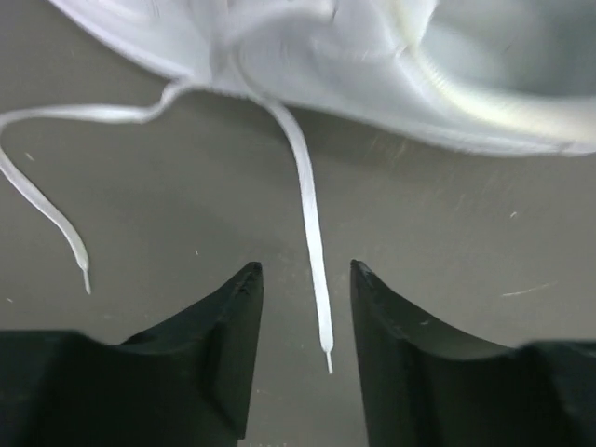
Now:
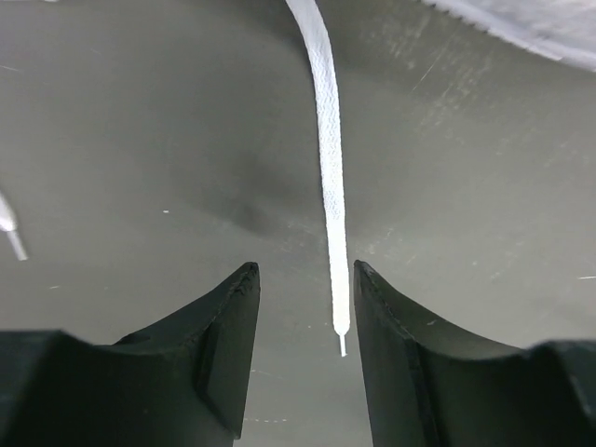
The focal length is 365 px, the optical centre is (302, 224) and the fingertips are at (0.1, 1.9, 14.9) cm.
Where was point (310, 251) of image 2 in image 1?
[299, 280]
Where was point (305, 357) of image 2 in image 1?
[300, 374]
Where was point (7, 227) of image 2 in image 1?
[83, 266]
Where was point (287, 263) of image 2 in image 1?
[283, 289]
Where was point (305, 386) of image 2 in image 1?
[301, 405]
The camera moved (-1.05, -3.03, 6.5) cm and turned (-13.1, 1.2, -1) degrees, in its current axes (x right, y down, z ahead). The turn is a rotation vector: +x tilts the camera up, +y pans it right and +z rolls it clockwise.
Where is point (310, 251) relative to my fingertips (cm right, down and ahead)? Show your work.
Same point in image 1: (299, 280)
Lens distortion: small
Without the rotation = (299, 280) rotated by (13.1, -1.2, 1) degrees = (291, 196)
Disparity in y = 196 - 251 = -55 px
Pixels from centre = 196 - 224 = -28 px
Depth = (focal length · move down - pixels from centre · move ahead) / disparity = (365 · (-3.03) - (-28) · 6.5) / (-55) = (-1105.95 - (-182)) / (-55) = -923.95 / (-55) = 16.8 cm
Right of the camera = (x - centre x) · depth / focal length = (310 - 302) · 16.8 / 365 = 0.4 cm
Down from the camera = (y - centre y) · depth / focal length = (251 - 224) · 16.8 / 365 = 1.2 cm
Offset = (right, down, depth) - fingertips = (0.4, 1.2, 16.8) - (0.1, 1.9, 14.9) = (0.3, -0.7, 1.9) cm
Between the fingers? no
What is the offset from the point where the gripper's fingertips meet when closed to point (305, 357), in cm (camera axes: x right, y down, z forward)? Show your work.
Same point in image 1: (300, 374)
Lens distortion: small
Without the rotation = (300, 374) rotated by (13.1, -1.2, 1) degrees = (291, 283)
Disparity in y = 283 - 357 = -74 px
Pixels from centre = 283 - 224 = 59 px
Depth = (focal length · move down - pixels from centre · move ahead) / disparity = (365 · (-3.03) - 59 · 6.5) / (-74) = (-1105.95 - 383.5) / (-74) = -1489.45 / (-74) = 20.1 cm
Right of the camera = (x - centre x) · depth / focal length = (305 - 302) · 20.1 / 365 = 0.2 cm
Down from the camera = (y - centre y) · depth / focal length = (357 - 224) · 20.1 / 365 = 7.3 cm
Offset = (right, down, depth) - fingertips = (0.2, 7.3, 20.1) - (0.1, 1.9, 14.9) = (0.1, 5.4, 5.2) cm
Between the fingers? no
